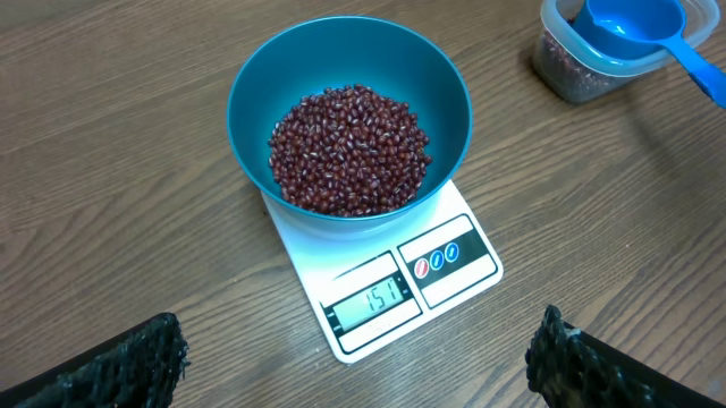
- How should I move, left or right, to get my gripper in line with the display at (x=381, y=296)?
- Easy: right.
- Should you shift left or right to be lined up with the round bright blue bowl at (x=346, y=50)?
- Left, as far as I can tell.
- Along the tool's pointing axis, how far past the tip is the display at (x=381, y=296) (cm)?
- Around 15.6 centimetres forward.
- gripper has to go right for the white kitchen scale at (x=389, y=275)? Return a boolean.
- True
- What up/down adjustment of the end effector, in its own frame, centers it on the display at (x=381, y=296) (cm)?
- The up/down move of the end effector in its own frame that lines it up with the display at (x=381, y=296) is 11.8 centimetres down.
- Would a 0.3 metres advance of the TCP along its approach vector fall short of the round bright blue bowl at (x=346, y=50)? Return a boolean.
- False
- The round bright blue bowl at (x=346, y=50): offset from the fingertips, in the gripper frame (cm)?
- Move the gripper 1.5 centimetres left, 5.3 centimetres up and 25.6 centimetres forward.
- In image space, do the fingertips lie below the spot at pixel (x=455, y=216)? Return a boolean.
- True.
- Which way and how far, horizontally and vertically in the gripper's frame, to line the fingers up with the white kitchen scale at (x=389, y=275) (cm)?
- The in-plane displacement from the gripper axis to the white kitchen scale at (x=389, y=275) amounts to 2.0 centimetres right and 10.7 centimetres down.
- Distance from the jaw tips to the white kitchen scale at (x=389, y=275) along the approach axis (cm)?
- 16.7 centimetres ahead.
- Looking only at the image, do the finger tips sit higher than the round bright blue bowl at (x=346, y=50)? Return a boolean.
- False.
